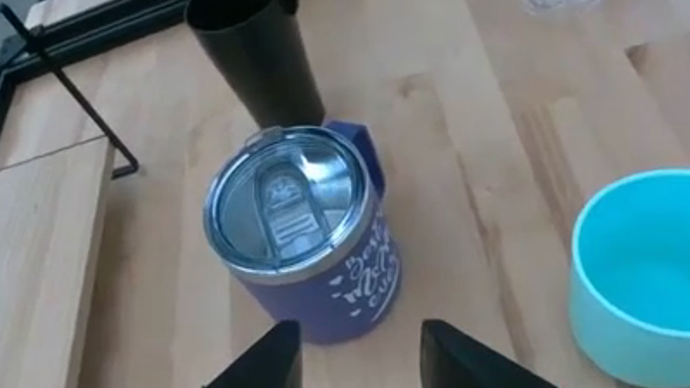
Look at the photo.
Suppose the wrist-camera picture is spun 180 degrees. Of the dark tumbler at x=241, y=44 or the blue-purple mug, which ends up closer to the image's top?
the blue-purple mug

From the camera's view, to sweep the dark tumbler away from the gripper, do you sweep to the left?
yes

